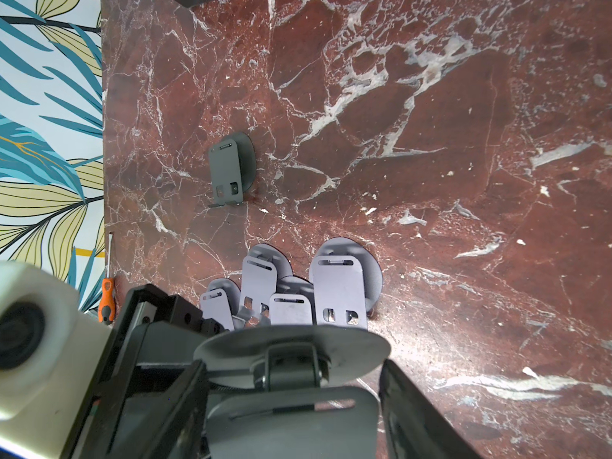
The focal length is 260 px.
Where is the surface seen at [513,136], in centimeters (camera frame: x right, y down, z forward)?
(16.9, -7.1, 22.1)

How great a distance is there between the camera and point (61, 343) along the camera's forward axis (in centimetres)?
8.0

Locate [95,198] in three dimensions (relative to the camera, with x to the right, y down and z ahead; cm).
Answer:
(-53.7, -7.3, 62.1)

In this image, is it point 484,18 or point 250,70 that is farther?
point 250,70

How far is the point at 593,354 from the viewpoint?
0.209 meters

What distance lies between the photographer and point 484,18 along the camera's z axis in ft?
0.734

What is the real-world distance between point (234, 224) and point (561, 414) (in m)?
0.375

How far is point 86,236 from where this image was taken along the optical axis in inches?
24.30

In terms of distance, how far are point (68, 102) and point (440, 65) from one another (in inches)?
29.16

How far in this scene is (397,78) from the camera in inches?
10.17

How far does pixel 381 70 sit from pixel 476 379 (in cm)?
28.8

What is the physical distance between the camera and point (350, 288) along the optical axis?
0.913 ft

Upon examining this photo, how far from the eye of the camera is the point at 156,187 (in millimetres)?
467

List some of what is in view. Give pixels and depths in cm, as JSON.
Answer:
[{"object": "red marble tabletop", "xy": [486, 199], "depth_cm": 23.2}, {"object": "round base disc", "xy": [347, 345], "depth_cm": 9.9}, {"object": "hinge", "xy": [289, 367], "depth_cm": 8.9}]

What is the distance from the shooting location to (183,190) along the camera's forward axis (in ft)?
1.400

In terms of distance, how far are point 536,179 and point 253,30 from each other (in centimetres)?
35.0

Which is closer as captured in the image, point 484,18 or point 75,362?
point 75,362

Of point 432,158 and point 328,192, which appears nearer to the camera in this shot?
point 432,158
